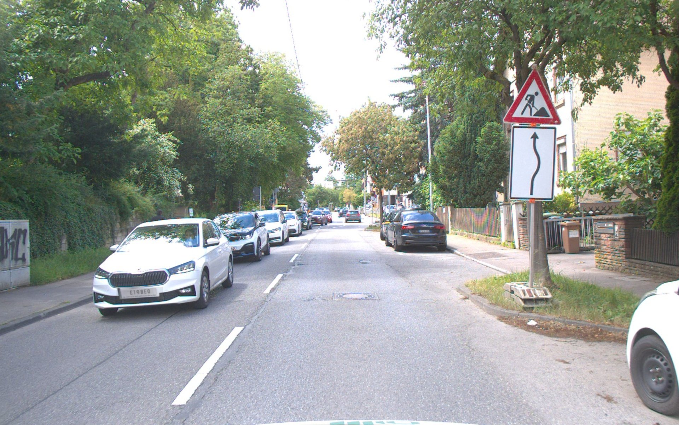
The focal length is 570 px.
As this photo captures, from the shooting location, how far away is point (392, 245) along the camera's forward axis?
2387 cm

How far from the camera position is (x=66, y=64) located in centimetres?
1594

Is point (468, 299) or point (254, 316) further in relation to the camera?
point (468, 299)

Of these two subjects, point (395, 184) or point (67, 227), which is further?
point (395, 184)

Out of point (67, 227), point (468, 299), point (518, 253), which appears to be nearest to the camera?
point (468, 299)

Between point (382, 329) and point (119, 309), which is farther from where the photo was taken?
point (119, 309)

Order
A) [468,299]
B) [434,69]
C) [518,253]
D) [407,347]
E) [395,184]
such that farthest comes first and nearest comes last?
1. [395,184]
2. [518,253]
3. [434,69]
4. [468,299]
5. [407,347]

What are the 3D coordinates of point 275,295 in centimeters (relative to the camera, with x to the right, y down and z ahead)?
(-128, 151, 1047)

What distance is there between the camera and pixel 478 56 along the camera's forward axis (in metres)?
8.41

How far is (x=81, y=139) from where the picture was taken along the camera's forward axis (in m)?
22.7

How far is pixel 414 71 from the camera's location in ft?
38.2

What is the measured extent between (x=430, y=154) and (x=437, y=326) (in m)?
28.1

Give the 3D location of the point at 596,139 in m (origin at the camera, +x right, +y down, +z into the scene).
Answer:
(9.37, -2.46, 21.30)

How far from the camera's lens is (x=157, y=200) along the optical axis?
31.5 metres

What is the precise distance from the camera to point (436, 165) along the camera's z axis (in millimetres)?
30212

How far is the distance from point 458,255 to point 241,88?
27898mm

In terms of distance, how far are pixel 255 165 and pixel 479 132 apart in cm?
2647

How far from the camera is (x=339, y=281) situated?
12.5 m

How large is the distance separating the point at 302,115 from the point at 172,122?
1683 centimetres

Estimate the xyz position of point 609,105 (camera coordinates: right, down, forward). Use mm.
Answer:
(9855, -3688, 21319)

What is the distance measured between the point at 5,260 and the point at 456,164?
853 inches

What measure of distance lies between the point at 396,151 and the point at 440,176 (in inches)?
317

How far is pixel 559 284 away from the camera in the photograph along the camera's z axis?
29.8 feet
